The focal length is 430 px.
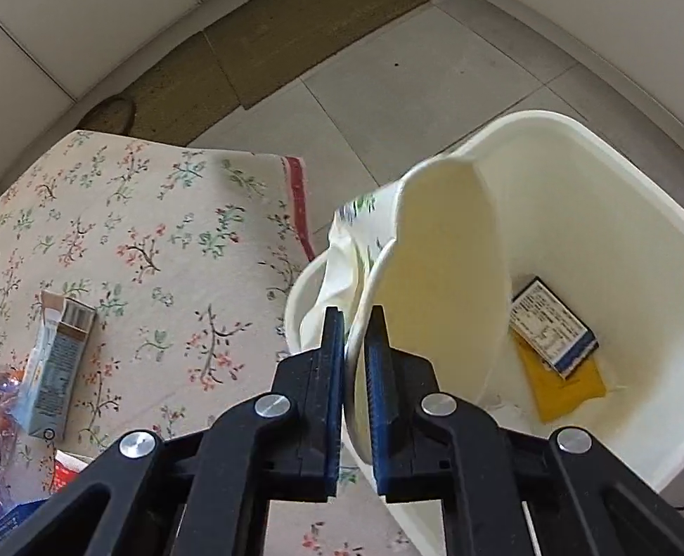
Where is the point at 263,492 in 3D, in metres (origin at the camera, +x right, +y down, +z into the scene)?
(-0.013, 0.038, 0.068)

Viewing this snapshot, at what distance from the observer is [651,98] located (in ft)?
1.28

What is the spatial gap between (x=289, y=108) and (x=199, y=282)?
1.661 ft

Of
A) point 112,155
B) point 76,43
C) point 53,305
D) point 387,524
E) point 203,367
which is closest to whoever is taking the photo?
point 387,524

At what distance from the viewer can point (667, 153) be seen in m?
0.45

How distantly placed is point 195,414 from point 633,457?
0.28 meters

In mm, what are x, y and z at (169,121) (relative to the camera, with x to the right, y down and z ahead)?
(-367, -317, 816)

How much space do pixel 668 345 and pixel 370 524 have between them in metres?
0.26

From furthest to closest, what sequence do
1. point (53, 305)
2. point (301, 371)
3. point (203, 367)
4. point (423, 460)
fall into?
point (53, 305)
point (203, 367)
point (301, 371)
point (423, 460)

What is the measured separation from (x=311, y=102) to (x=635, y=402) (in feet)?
2.10

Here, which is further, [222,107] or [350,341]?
[222,107]

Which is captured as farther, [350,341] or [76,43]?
[76,43]

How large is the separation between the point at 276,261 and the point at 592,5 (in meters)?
0.46

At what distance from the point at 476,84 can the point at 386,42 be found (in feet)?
0.66

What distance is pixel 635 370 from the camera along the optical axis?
1.118 ft

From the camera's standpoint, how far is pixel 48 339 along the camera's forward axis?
297 mm

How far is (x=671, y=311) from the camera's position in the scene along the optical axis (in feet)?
0.79

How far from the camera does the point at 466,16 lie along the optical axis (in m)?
0.65

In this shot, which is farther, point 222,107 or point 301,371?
point 222,107

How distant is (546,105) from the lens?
0.54 meters

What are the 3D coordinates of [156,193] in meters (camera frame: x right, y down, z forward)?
(-0.160, -0.069, 0.344)

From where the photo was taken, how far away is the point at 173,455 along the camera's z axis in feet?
0.24

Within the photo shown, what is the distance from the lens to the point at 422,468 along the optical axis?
7.1cm
